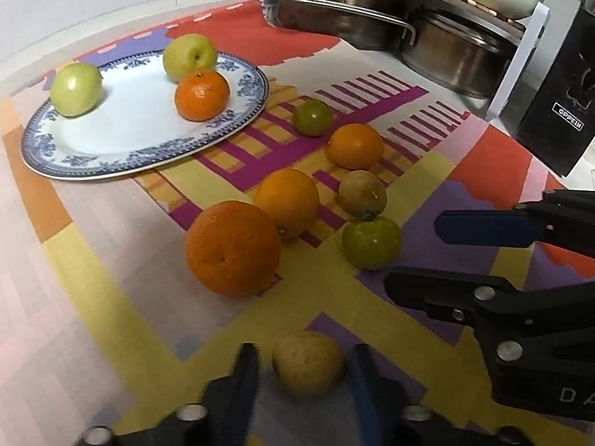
(1) If a cord tied at the lens exactly reached the small yellow-brown fruit at (307,370), would it be too short for the mandarin at (201,95)?
Solution: yes
(2) To have a horizontal scan of the image reach the small yellow-brown fruit at (307,370) before the mandarin at (201,95), should it begin at the right or left edge?
Solution: right
(3) If the photo were cut vertically halfway between the small yellow-brown fruit at (307,370) and the mandarin at (201,95), would the small yellow-brown fruit at (307,370) be on the right or left piece?
Solution: right
